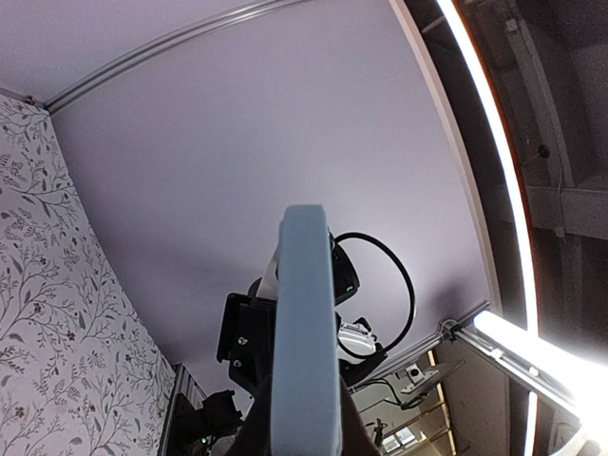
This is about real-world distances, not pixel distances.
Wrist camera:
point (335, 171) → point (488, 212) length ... 94.9 inches
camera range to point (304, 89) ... 28.9 inches
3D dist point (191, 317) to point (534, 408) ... 128.3 inches
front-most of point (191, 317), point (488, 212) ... Point (191, 317)
